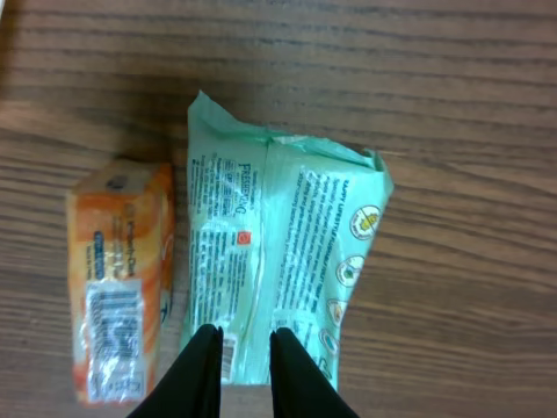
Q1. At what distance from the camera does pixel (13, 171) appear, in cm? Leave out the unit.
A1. 14.4

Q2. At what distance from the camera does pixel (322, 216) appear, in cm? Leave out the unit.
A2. 13.2

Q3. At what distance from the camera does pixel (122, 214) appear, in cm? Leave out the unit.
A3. 10.2

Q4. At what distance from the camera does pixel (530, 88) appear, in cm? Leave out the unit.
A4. 16.3

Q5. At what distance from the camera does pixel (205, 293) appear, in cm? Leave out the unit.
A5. 14.4

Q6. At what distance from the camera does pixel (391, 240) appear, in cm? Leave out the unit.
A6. 17.5

